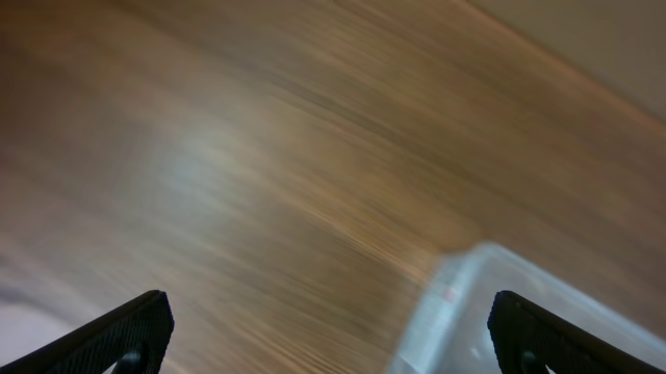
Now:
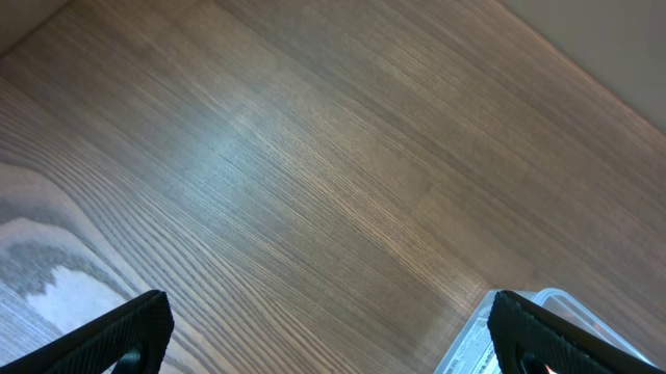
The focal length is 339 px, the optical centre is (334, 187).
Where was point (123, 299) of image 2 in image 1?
[69, 326]
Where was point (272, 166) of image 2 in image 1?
[206, 167]
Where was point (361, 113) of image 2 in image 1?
[291, 101]
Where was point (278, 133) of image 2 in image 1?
[208, 133]
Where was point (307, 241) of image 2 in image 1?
[253, 237]
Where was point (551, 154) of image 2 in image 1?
[486, 114]
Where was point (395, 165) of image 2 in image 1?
[333, 148]
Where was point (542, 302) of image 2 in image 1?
[494, 259]
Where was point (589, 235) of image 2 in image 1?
[532, 187]
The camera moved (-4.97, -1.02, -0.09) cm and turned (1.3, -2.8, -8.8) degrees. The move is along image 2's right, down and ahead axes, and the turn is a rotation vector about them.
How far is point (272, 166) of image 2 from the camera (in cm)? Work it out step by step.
Same point in image 1: (206, 167)
Lens distortion: small
Without the rotation = (206, 167) rotated by (-1.3, 2.8, 8.8) degrees = (229, 157)
Parallax in x = 229 - 272 = -43 px
Pixels from centre = 229 - 334 = -105 px
Depth = (focal length * move right - pixels from centre * move ahead) / parallax = (339 * (-4.97) - (-105) * (-0.09)) / (-43) = (-1684.83 - 9.45) / (-43) = -1694.28 / (-43) = 39.4 cm
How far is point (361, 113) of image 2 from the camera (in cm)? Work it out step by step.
Same point in image 1: (291, 101)
Lens distortion: small
Without the rotation = (291, 101) rotated by (-1.3, 2.8, 8.8) degrees = (321, 105)
Parallax in x = 321 - 361 = -40 px
Pixels from centre = 321 - 334 = -13 px
Depth = (focal length * move right - pixels from centre * move ahead) / parallax = (339 * (-4.97) - (-13) * (-0.09)) / (-40) = (-1684.83 - 1.17) / (-40) = -1686 / (-40) = 42.1 cm
